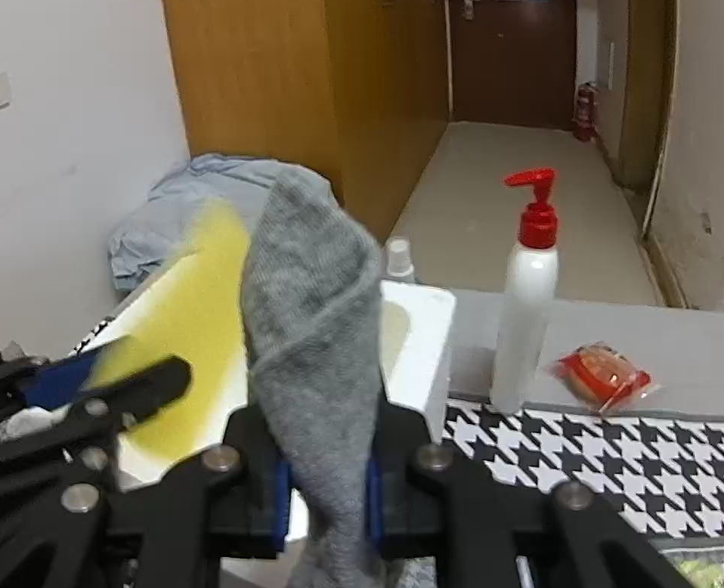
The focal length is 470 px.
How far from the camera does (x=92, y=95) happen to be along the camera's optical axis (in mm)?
1071

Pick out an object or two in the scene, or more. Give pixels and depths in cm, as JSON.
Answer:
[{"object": "red snack packet", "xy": [600, 376], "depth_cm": 36.2}, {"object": "grey sock", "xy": [317, 341], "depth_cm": 8.1}]

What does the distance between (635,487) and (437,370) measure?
23.1 cm

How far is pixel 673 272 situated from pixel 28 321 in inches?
86.43

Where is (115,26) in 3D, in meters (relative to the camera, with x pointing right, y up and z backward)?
(-0.732, 0.792, -1.069)

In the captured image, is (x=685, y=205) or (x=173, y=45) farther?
(x=685, y=205)

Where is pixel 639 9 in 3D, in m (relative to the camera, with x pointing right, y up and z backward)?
(1.559, 1.476, -1.821)

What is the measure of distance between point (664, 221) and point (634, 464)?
178.8 centimetres

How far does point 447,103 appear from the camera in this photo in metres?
3.414

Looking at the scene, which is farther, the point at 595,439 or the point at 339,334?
the point at 595,439

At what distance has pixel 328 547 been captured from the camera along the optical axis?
0.083 metres

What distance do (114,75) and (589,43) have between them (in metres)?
3.327

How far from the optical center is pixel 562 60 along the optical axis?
9.989 ft

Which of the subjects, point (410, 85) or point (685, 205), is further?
point (410, 85)

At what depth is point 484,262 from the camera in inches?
75.78

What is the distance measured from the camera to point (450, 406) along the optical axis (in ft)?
1.259

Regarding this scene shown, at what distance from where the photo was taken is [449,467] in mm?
79

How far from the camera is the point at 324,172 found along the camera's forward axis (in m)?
1.457
